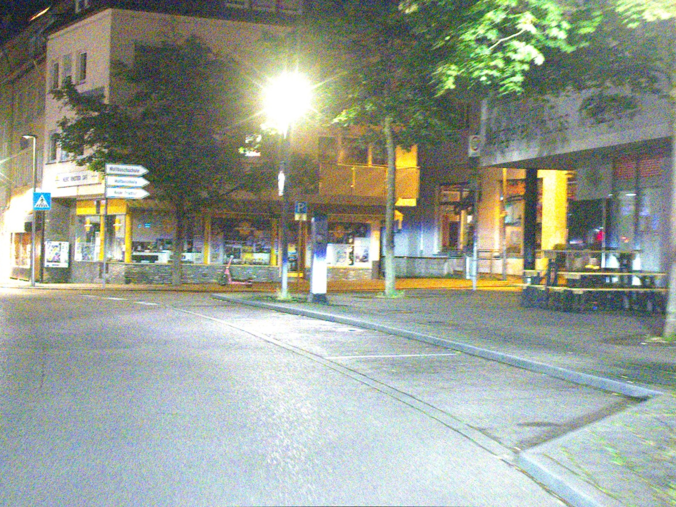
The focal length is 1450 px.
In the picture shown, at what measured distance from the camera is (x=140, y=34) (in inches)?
2012

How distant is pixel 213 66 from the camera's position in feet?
158

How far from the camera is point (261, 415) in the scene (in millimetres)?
12360

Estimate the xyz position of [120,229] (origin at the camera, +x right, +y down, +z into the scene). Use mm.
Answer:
(-8276, -903, 55076)

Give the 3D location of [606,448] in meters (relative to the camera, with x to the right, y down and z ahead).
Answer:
(1.81, 1.31, 9.79)

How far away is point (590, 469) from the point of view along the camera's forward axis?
9.02m

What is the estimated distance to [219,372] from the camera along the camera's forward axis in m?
16.1

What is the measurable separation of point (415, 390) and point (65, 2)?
57.7 m

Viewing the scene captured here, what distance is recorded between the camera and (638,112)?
73.4 feet

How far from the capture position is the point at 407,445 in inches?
416

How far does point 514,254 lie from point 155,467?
52.2 m

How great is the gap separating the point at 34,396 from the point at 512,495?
653cm

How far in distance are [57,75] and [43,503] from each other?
52290 mm

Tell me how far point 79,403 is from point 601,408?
469 centimetres

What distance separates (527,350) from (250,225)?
40103mm

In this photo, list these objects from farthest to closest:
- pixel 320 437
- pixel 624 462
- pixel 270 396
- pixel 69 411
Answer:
pixel 270 396 → pixel 69 411 → pixel 320 437 → pixel 624 462

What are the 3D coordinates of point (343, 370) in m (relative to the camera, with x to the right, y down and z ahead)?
(0.07, 1.32, 16.46)

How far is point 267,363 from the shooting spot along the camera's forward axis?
17.3m

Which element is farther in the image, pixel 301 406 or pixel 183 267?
pixel 183 267

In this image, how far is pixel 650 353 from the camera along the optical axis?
17.7 m

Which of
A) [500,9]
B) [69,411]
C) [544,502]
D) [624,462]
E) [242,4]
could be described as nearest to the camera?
[544,502]

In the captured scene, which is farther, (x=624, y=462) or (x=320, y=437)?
(x=320, y=437)

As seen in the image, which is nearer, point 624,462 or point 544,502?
point 544,502
